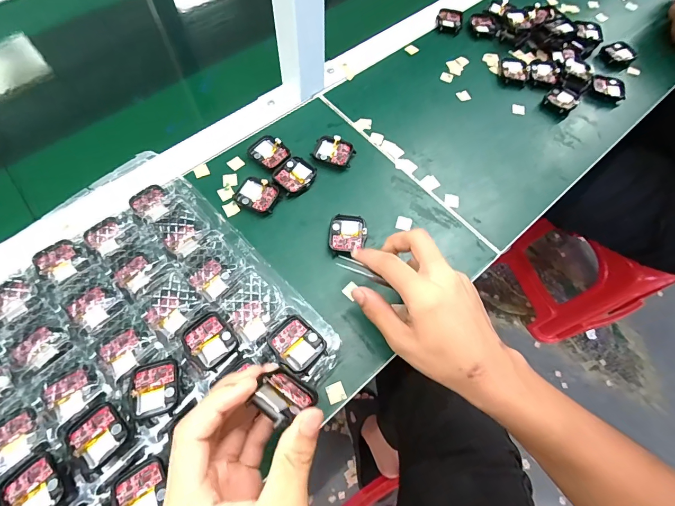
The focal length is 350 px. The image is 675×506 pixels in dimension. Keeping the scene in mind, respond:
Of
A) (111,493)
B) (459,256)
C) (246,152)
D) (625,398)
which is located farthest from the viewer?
(625,398)

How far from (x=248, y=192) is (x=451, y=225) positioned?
8.83 inches

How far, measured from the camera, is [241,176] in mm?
403

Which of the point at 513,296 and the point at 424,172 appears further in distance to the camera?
the point at 513,296

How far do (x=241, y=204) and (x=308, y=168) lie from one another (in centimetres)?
8.6

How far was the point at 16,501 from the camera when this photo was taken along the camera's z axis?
0.250 metres

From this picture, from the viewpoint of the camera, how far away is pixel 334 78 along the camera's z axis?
471 mm

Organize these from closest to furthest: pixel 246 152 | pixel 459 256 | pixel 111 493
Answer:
pixel 111 493, pixel 459 256, pixel 246 152

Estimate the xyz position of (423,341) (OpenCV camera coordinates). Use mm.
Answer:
(67, 69, 278)

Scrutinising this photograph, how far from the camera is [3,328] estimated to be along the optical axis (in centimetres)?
31.0

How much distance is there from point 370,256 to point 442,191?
157 mm

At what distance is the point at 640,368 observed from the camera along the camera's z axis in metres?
1.086

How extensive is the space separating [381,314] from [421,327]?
0.038 meters

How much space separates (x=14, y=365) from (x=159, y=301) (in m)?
0.124

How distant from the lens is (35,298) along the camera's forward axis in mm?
322

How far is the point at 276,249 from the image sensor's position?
371 mm

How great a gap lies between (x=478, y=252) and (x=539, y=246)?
1023 mm

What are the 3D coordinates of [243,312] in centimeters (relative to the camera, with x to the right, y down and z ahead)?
(-8.6, 5.4, 32.5)

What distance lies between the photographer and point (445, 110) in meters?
0.460

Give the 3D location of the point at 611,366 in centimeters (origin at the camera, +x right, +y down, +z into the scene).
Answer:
(83.0, 34.3, 107.2)

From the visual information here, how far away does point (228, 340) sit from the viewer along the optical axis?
30.1 cm

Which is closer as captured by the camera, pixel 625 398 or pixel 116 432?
pixel 116 432

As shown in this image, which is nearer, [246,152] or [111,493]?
[111,493]
